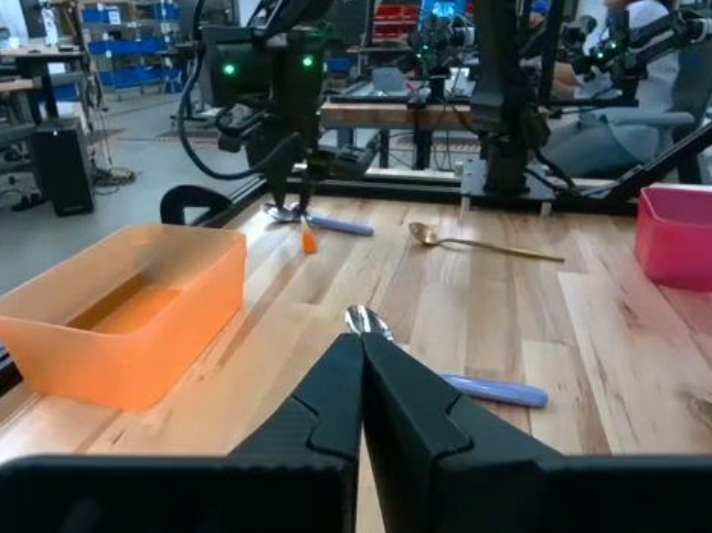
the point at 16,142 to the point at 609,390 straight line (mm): 3927
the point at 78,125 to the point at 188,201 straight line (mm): 3274
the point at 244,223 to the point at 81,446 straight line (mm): 403
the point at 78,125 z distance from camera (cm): 330.4
